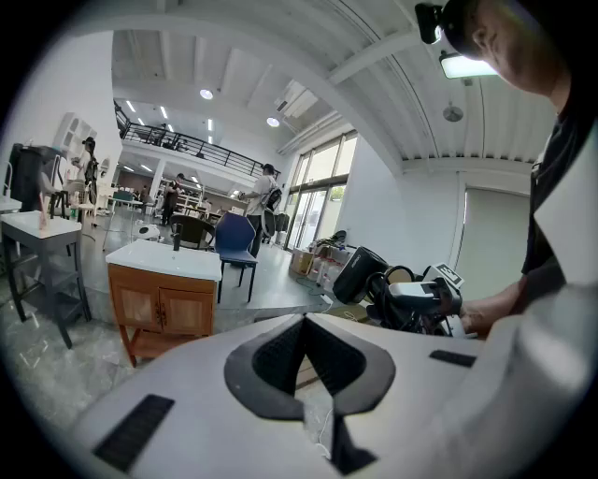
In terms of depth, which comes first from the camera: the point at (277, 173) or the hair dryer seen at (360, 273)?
The hair dryer seen at (360, 273)
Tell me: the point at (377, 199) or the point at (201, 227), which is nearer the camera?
The point at (201, 227)
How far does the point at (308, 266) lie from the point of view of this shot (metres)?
2.89 m
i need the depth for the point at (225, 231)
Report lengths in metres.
1.39 m
